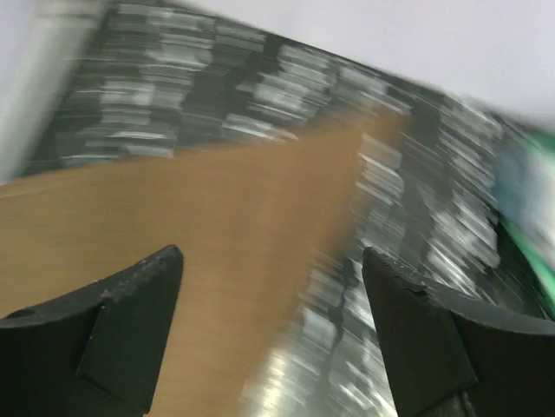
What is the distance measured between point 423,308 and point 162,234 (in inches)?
11.66

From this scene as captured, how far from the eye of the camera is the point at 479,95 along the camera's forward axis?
469 millimetres

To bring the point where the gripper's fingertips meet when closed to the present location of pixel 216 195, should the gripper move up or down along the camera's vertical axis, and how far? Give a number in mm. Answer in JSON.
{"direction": "up", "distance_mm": 36}

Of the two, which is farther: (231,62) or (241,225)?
(231,62)

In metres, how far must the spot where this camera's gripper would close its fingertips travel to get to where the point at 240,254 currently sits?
0.208

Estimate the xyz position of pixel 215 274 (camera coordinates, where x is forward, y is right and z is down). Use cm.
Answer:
(34.2, -6.4, 6.3)

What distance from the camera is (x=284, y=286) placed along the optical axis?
352mm

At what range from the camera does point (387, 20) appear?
0.387m

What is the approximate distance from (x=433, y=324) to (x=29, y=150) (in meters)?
0.397

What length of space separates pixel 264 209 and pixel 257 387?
178 millimetres

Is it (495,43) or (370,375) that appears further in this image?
(495,43)

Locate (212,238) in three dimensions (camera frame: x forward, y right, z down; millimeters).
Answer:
(351, -69, 28)

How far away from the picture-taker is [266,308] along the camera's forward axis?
343 mm

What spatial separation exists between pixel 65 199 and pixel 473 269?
18.03 inches

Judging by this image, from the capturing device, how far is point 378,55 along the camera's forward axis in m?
0.439

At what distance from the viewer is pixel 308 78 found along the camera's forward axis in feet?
1.391

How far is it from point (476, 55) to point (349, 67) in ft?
0.500

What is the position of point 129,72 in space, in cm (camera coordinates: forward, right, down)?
(38.0, -16.9, -15.7)

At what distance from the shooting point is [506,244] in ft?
1.375

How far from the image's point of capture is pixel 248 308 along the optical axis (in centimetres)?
33.9

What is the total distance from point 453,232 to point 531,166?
11.6 cm

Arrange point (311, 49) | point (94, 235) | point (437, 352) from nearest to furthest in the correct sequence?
point (437, 352) < point (94, 235) < point (311, 49)

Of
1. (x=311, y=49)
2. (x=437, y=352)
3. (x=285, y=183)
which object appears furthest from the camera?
(x=311, y=49)

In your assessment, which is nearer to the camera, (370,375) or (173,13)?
(370,375)

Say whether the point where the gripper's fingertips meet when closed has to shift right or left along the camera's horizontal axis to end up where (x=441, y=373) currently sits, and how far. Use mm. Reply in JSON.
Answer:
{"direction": "right", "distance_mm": 39}

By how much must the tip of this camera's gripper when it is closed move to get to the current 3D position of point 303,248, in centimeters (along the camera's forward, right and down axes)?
(21.7, 2.8, 2.1)

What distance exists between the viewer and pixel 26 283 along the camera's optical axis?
308 mm
